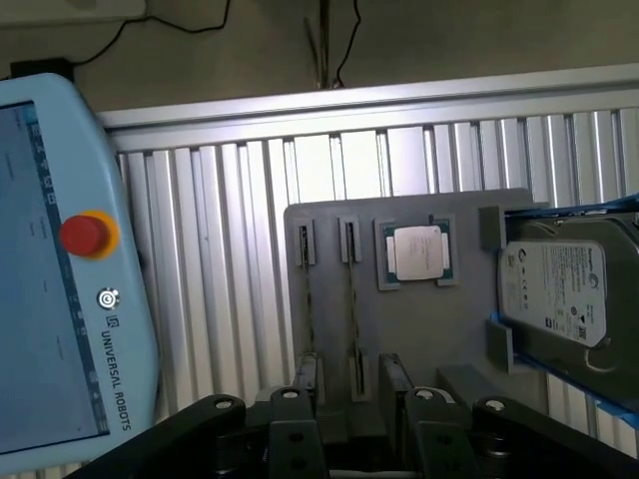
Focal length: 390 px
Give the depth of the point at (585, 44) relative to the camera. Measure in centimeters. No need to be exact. 115 centimeters
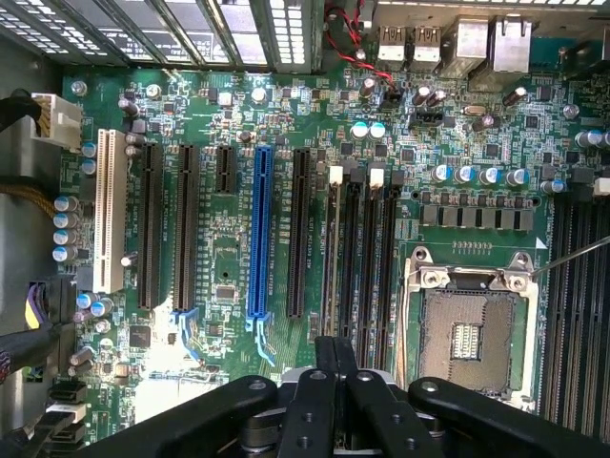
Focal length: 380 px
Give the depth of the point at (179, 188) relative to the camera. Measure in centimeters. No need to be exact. 20 centimeters
